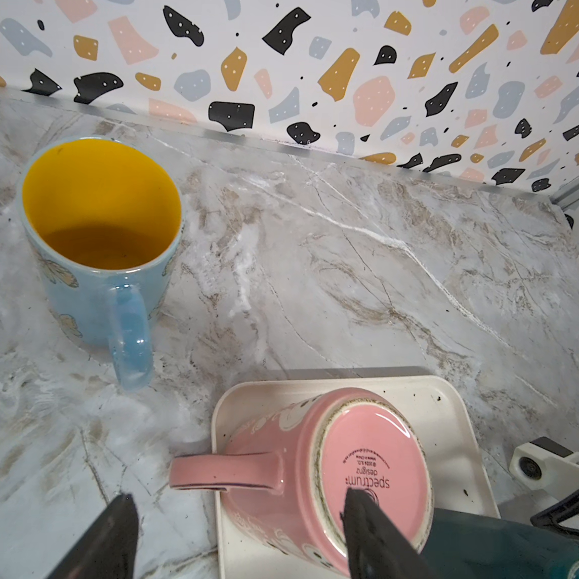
Question: Should the gripper head right in the camera's view if it wants to get sideways closer to the mug seen at (99, 207)? Answer in JSON.
Answer: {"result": "no"}

Question: In image coordinates where y increases downward, which object has the smaller y value: the handle seen at (130, 346) or the mug seen at (99, 207)? Answer in JSON.
Answer: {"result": "the mug"}

